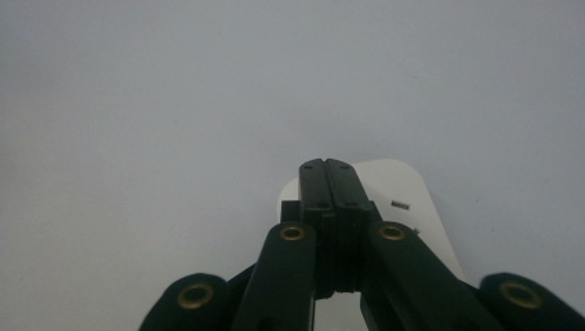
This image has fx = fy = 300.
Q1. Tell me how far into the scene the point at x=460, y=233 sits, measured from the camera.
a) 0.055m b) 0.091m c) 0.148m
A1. c

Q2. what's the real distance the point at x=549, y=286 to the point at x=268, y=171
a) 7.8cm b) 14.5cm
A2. b

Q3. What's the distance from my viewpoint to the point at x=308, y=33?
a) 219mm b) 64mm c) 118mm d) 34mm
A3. a

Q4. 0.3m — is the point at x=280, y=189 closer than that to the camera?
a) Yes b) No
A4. a

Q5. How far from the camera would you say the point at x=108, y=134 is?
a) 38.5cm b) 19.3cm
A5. b

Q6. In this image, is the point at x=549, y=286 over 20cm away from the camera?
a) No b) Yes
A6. a

